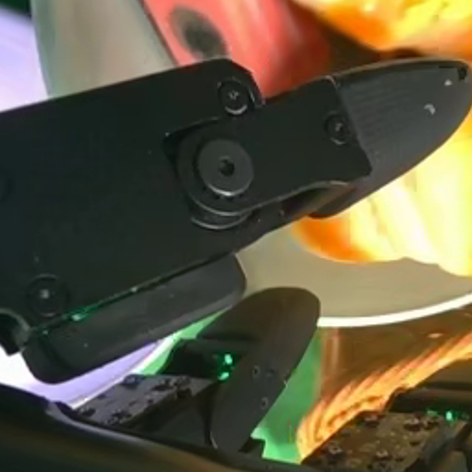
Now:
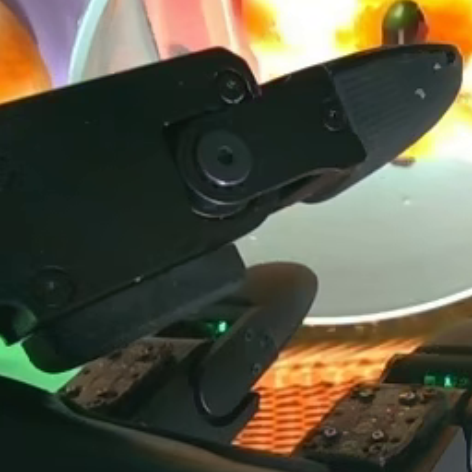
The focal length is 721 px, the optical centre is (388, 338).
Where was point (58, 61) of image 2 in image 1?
hidden
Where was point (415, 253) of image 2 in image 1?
out of view
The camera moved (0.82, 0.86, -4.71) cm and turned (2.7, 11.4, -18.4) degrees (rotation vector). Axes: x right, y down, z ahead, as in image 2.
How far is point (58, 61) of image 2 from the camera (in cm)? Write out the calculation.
Same point in image 1: hidden, so can't triangulate
Estimated depth ~ 26.5 cm
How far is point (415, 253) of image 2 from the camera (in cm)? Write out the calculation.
Same point in image 1: out of view, so can't triangulate
Estimated depth ~ 30.9 cm
